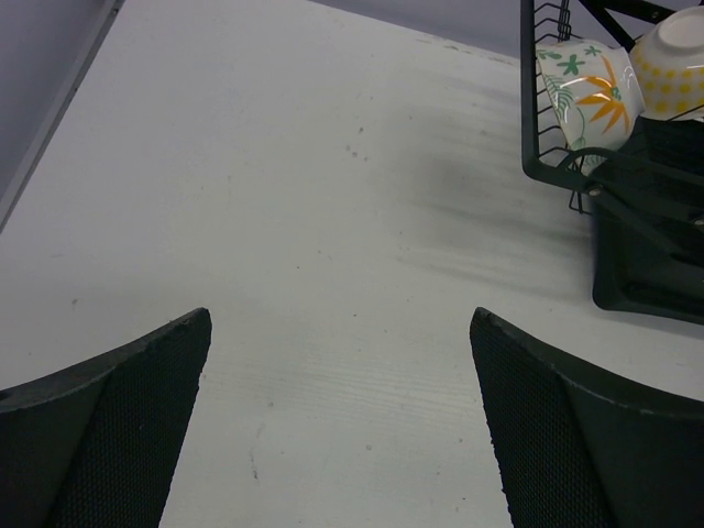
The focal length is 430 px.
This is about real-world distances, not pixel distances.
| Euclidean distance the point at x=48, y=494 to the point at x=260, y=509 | 29.3 centimetres |
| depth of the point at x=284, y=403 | 36.5 centimetres |
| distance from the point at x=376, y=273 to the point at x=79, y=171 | 30.7 centimetres |
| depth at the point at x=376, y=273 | 43.0 centimetres |
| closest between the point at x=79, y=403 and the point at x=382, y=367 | the point at x=79, y=403 |
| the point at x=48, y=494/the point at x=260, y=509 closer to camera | the point at x=48, y=494 |
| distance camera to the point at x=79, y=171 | 41.3 centimetres |
